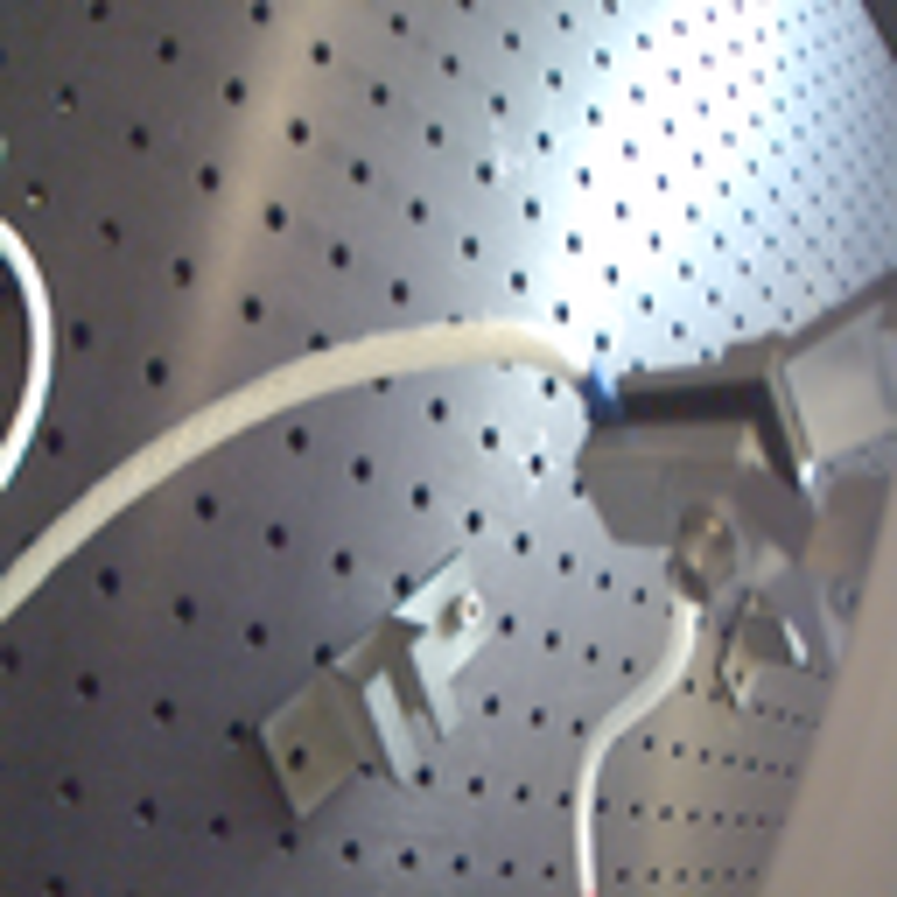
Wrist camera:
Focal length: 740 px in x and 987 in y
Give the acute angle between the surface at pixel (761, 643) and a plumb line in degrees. 13
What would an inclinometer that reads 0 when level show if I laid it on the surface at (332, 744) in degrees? 1
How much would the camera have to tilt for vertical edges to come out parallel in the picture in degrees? 55
